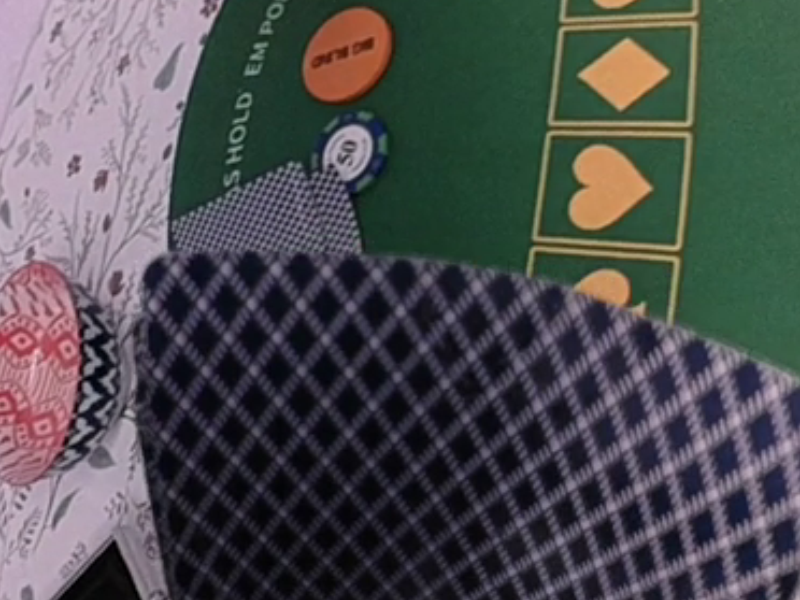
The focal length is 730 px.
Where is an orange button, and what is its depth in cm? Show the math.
Position in the image: (349, 52)
Endpoints: (310, 93), (383, 20)
Apparent size = √((383 - 310)² + (93 - 20)²) = 103 px
Real size ≈ 4.8 cm
Depth = focal length · real size / apparent size = 730 · 4.8 / 103 = 34.0 cm
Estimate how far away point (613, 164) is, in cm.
25.3
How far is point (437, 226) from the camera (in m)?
0.288
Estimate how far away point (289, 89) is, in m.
0.345
